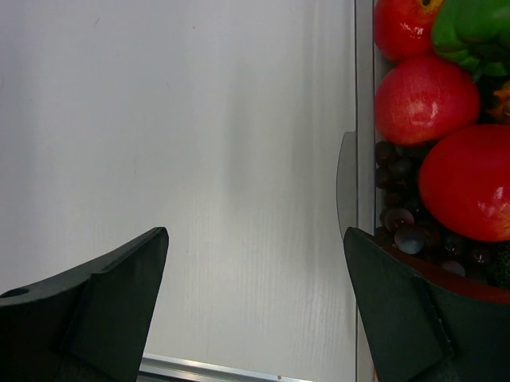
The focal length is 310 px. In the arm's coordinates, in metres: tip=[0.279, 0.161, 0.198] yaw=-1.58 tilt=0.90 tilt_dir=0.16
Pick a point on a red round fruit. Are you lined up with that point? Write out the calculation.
Red round fruit: pixel (464, 173)
Going straight down, the gripper lands at: (293, 215)
Gap right in the image ~ 0.125 m
Gap up in the image ~ 0.034 m
Image right, in the arm's axes = (cos(yaw), sin(yaw)) = (cos(-1.58), sin(-1.58)) = (-0.009, -1.000)
Image up, in the arm's axes = (-sin(yaw), cos(yaw)) = (1.000, -0.009)
Move = gap right * image right + gap up * image up = 0.125 * (-0.009, -1.000) + 0.034 * (1.000, -0.009) = (0.033, -0.125) m
New position = tip + move = (0.279, 0.161) + (0.033, -0.125) = (0.312, 0.036) m
Length of the move = sqrt(0.033**2 + (-0.125)**2) = 0.129 m
Lined up (within 0.02 m)? 0.129 >= 0.02, so no
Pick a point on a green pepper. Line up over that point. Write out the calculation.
Green pepper: pixel (470, 28)
Going straight down, the gripper lands at: (293, 215)
Gap right in the image ~ 0.122 m
Gap up in the image ~ 0.122 m
Image right, in the arm's axes = (cos(yaw), sin(yaw)) = (cos(-1.58), sin(-1.58)) = (-0.009, -1.000)
Image up, in the arm's axes = (-sin(yaw), cos(yaw)) = (1.000, -0.009)
Move = gap right * image right + gap up * image up = 0.122 * (-0.009, -1.000) + 0.122 * (1.000, -0.009) = (0.121, -0.123) m
New position = tip + move = (0.279, 0.161) + (0.121, -0.123) = (0.400, 0.038) m
Length of the move = sqrt(0.121**2 + (-0.123)**2) = 0.173 m
Lined up already (within 0.02 m)? 0.173 >= 0.02, so no
